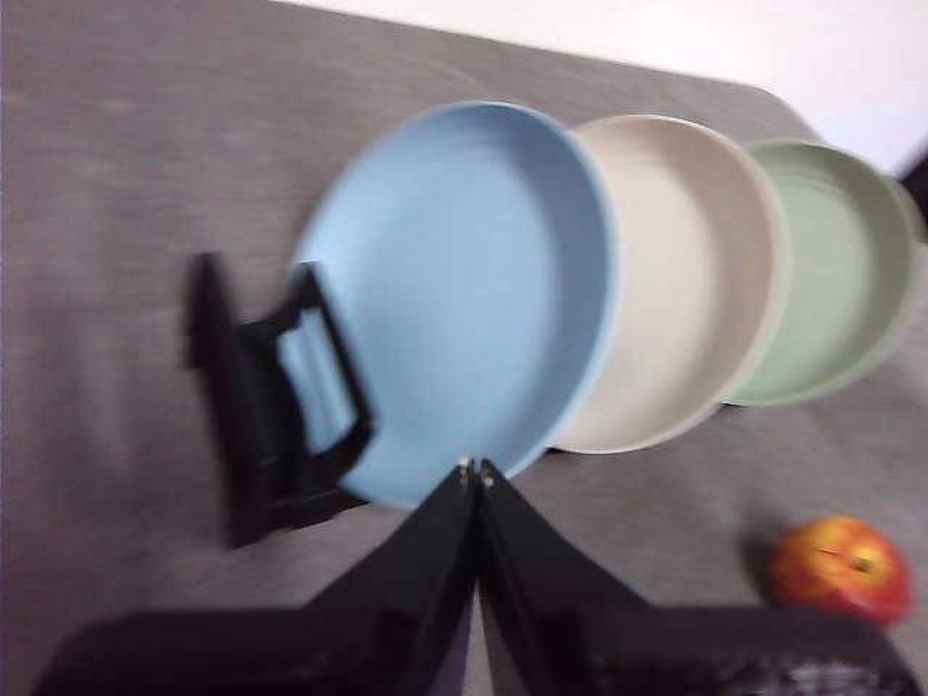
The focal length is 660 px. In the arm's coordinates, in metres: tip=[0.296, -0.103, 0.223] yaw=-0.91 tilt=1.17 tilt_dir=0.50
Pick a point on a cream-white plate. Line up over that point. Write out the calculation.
Cream-white plate: at (695, 277)
Spot straight below the gripper: below the image
Error right in the image ≈ 0.160 m
Error up in the image ≈ 0.216 m
Image right, in the arm's axes = (cos(yaw), sin(yaw)) = (cos(-0.91), sin(-0.91)) = (0.614, -0.790)
Image up, in the arm's axes = (-sin(yaw), cos(yaw)) = (0.790, 0.614)
Move = error right × image right + error up × image up = 0.160 × (0.614, -0.790) + 0.216 × (0.790, 0.614) = (0.269, 0.006) m
New position = tip + move = (0.296, -0.103) + (0.269, 0.006) = (0.565, -0.097) m
Length of the move = √(0.269² + 0.006²) = 0.269 m
Lined up before moving (within 0.02 m)? 0.269 ≥ 0.02, so no
